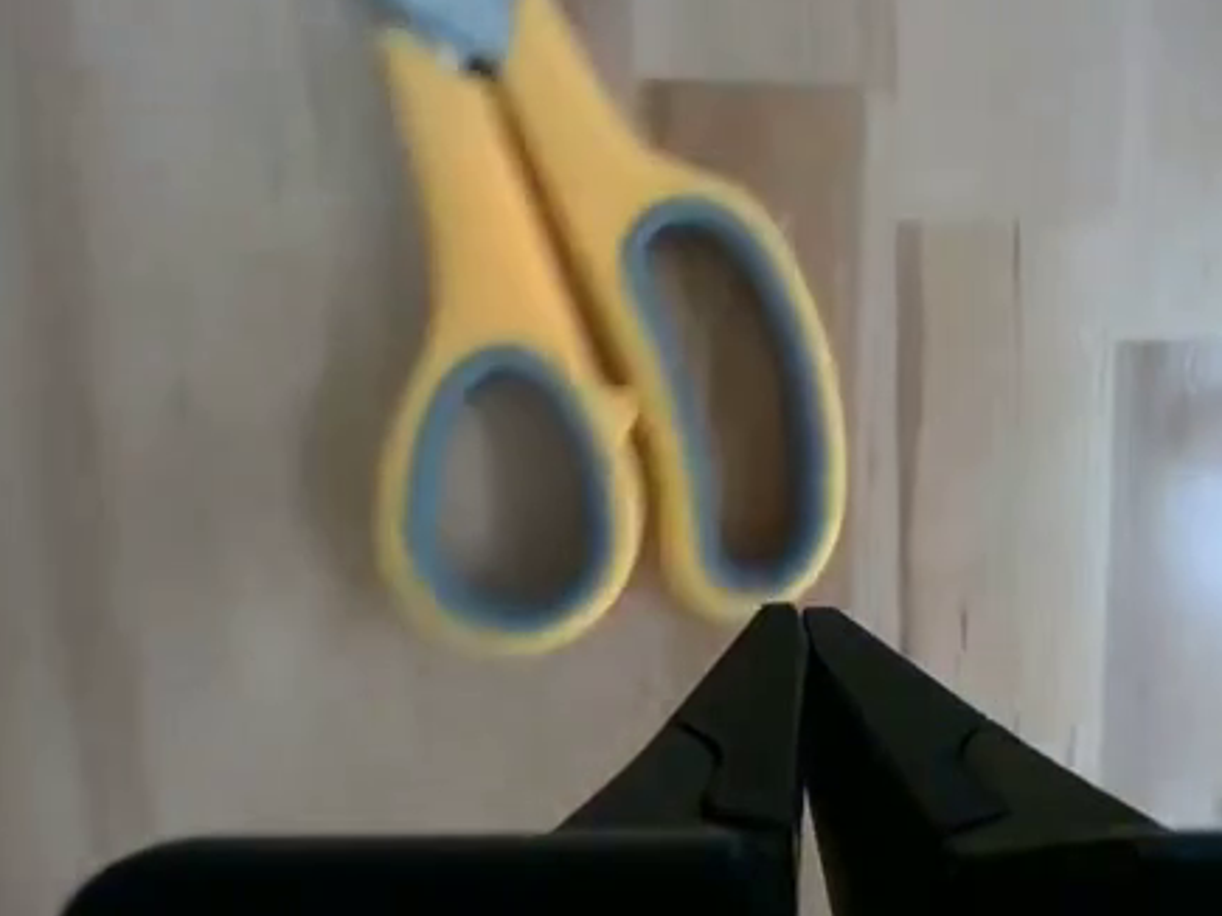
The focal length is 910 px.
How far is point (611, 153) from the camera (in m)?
0.14
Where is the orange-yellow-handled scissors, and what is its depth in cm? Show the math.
Pixel: (552, 192)
Edges: (430, 317), (814, 315)
Size in the image = √((814 - 430)² + (317 - 315)²) = 384 px
Actual size ≈ 6.1 cm
Distance from the camera = focal length × actual size / size in the image = 910 × 6.1 / 384 = 14.5 cm
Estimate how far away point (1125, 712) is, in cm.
18.8
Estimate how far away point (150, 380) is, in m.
0.12
